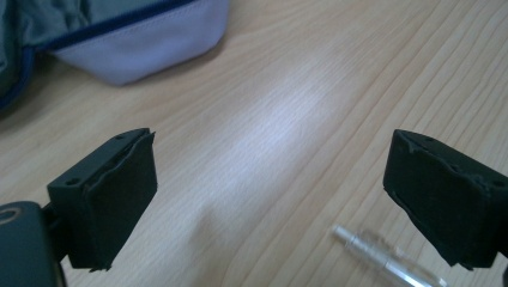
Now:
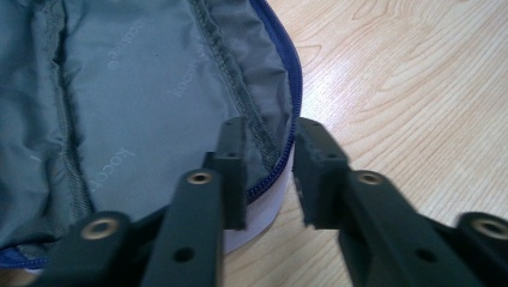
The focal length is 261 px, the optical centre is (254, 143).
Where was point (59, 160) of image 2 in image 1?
[76, 19]
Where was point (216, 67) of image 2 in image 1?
out of view
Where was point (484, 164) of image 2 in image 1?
[375, 22]
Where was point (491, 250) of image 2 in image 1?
on the gripper
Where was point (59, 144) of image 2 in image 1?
[76, 10]
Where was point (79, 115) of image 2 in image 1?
out of view
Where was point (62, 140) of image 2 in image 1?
[78, 8]
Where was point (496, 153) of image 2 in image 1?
[385, 16]
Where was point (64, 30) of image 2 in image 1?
out of view
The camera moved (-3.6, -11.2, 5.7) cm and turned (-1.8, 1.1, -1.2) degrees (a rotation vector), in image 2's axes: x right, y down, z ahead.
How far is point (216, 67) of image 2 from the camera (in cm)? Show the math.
Match in image 1: out of view, so can't triangulate
Depth ≈ 15.8 cm
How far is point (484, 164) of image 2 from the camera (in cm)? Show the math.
Match in image 1: (375, 22)
Lens distortion: small
Without the rotation = (375, 22) rotated by (1.8, -1.1, 1.2) degrees = (373, 16)
Disparity in y = 16 - 164 = -148 px
Pixels from centre = 16 - 143 = -127 px
Depth = (focal length × move down - pixels from centre × move ahead) / disparity = (261 × (-11.2) - (-127) × 5.7) / (-148) = (-2923.2 - (-723.9)) / (-148) = -2199.3 / (-148) = 14.9 cm
